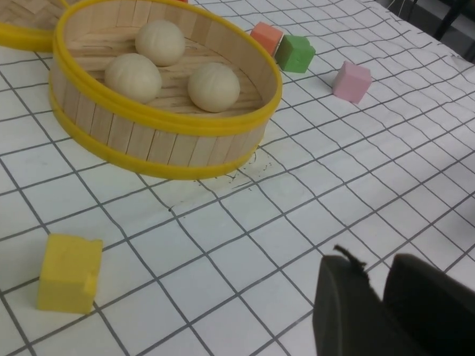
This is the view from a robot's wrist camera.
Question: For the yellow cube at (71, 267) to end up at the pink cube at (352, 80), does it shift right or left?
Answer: right

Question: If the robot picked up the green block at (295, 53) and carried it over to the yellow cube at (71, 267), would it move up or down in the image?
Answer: down

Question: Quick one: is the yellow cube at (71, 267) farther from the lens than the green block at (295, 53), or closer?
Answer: closer

